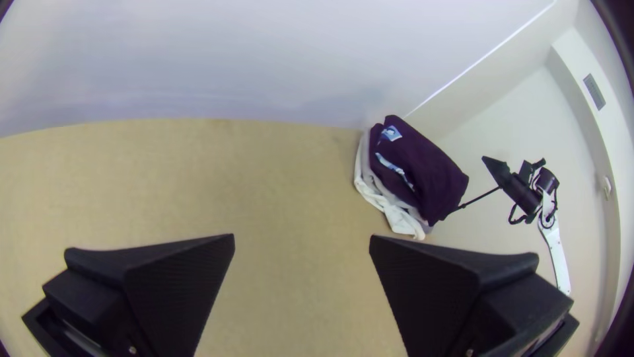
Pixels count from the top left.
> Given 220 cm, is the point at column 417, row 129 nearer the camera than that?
Yes
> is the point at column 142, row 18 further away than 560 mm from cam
No
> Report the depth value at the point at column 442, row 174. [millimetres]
It's roughly 535 mm from the lens.
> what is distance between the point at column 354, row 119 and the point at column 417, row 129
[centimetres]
Straight line: 64.4 cm.
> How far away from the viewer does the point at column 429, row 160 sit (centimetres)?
It's roughly 55.2 cm from the lens.
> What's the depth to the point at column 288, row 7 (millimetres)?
Approximately 342 mm.
